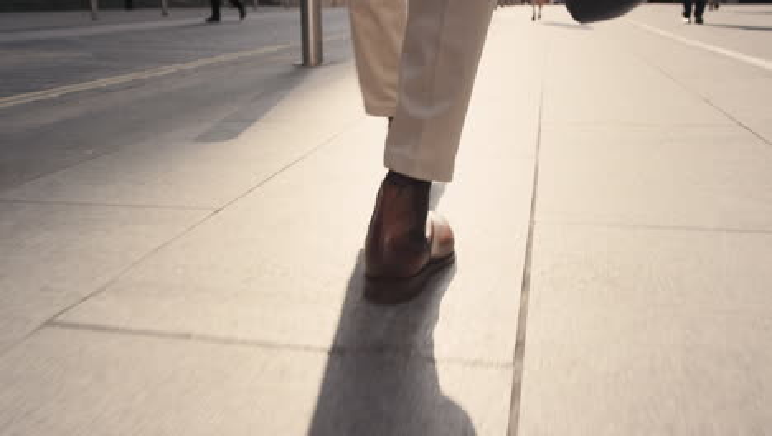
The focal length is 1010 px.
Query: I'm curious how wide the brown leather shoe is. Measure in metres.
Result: I'd estimate 0.105m.
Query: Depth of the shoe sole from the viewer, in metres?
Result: The camera is 1.181m from the shoe sole.
